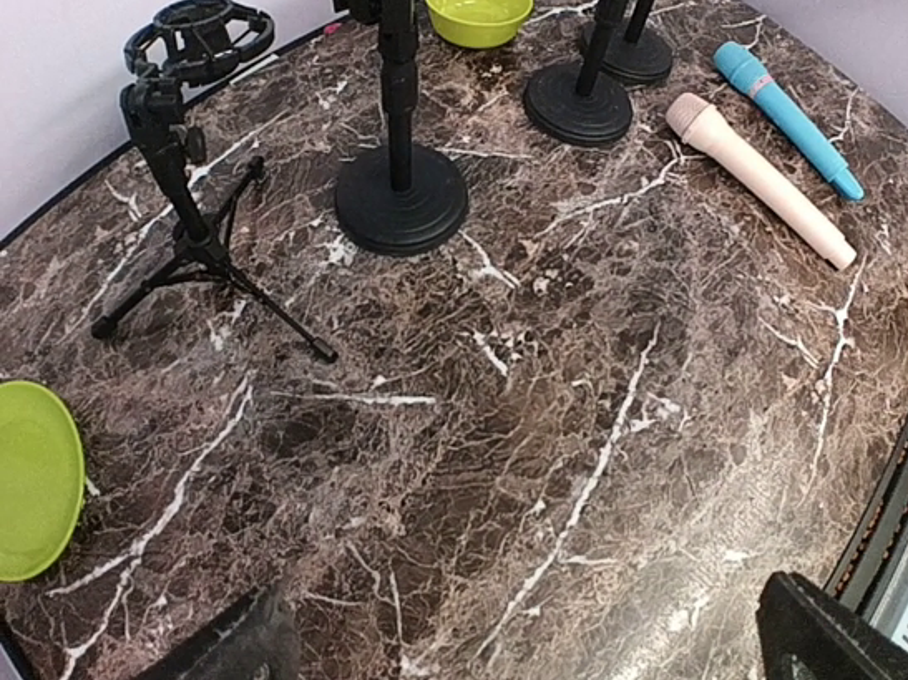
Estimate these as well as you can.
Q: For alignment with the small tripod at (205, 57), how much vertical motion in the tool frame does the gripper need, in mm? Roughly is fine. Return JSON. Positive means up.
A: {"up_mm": 114}
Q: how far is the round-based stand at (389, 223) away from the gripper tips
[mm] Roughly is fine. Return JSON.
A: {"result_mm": 372}
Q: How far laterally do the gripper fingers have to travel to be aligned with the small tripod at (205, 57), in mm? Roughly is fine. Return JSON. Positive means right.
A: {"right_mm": -180}
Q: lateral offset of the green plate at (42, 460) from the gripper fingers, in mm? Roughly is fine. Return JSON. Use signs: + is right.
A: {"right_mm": -352}
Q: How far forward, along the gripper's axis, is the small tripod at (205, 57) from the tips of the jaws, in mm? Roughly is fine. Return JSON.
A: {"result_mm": 238}
